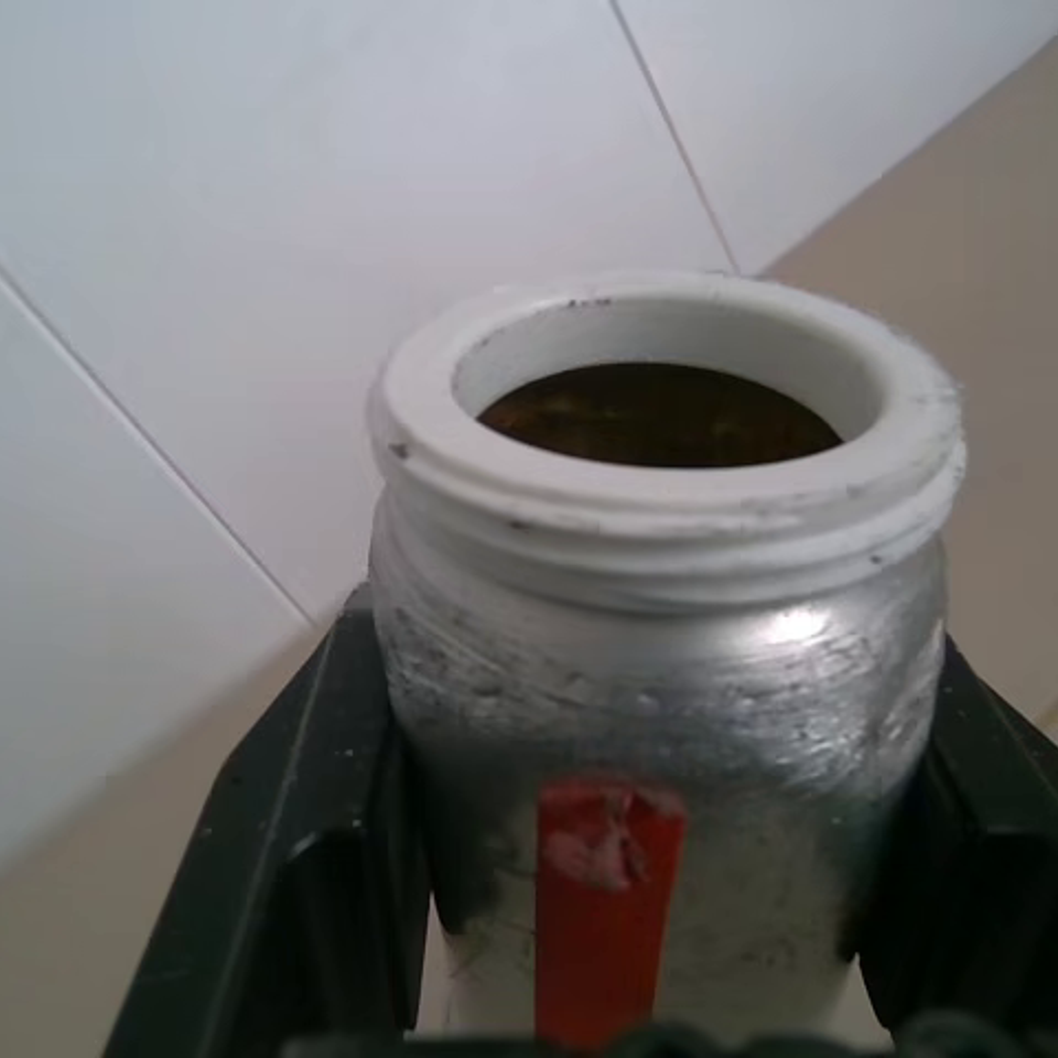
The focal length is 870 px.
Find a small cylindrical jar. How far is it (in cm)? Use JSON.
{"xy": [717, 638], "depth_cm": 5.4}
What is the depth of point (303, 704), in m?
0.068
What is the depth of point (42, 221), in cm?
48.7
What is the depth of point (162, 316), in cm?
52.5
